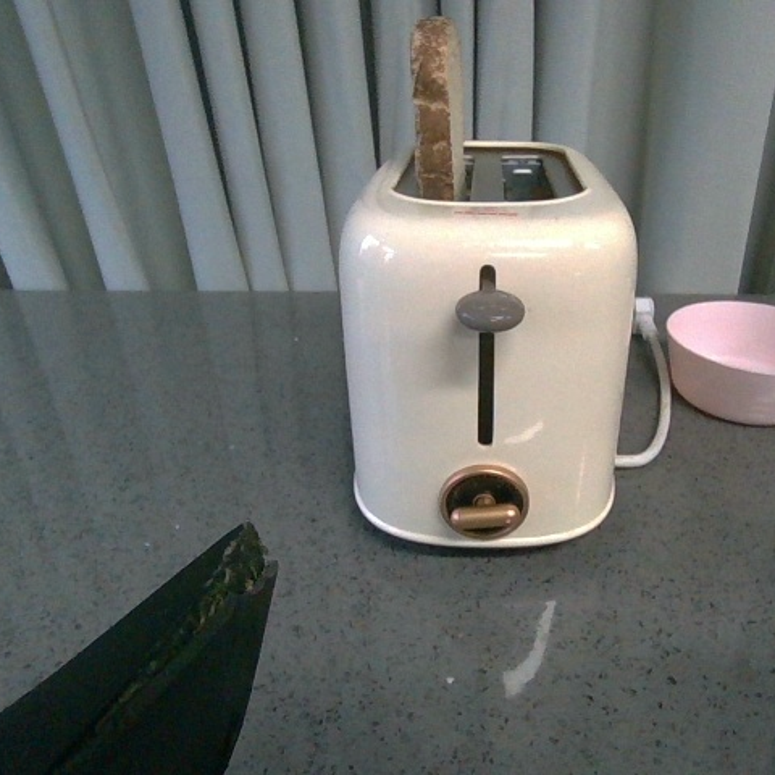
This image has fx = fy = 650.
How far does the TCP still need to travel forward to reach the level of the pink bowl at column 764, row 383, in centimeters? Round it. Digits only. 26
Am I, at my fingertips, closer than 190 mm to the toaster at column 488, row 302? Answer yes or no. yes
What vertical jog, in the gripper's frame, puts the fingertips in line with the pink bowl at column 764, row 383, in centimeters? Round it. down: 12
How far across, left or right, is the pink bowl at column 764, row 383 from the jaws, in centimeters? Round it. right: 17
